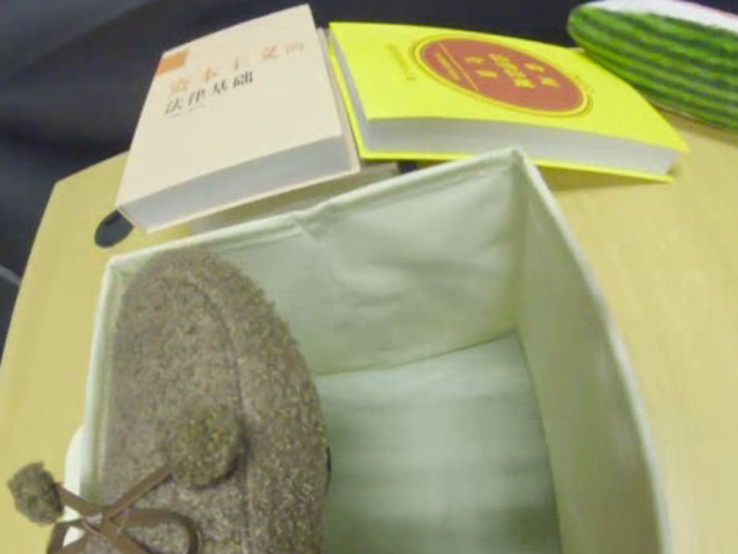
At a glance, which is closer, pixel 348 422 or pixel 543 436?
pixel 543 436

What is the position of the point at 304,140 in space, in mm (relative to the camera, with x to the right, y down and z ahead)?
(-37, -100, 315)

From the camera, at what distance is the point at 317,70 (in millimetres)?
369

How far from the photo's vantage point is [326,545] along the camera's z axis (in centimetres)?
27.4

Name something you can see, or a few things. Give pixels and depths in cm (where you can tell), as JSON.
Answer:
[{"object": "beige book", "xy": [233, 112], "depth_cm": 36.2}, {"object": "open storage box", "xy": [589, 422], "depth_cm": 19.1}, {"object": "yellow book", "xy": [494, 98], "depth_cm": 34.6}, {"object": "brown woolly shoe", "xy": [200, 436]}]

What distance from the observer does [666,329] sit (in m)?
0.318

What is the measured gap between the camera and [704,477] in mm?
251

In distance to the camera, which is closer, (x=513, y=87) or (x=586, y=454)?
(x=586, y=454)

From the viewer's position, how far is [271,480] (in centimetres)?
12.2

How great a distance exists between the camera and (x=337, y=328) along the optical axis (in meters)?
0.293

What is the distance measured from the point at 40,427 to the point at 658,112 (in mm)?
696

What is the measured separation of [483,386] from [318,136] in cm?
20.8

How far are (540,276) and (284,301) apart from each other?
128 millimetres

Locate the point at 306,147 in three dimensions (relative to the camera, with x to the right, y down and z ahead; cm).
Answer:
(-3.6, -9.5, 31.6)

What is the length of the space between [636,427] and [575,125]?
0.278 metres

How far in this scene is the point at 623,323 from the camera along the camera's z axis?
12.93 inches

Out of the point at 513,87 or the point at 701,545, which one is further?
the point at 513,87

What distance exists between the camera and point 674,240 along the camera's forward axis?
1.179 feet
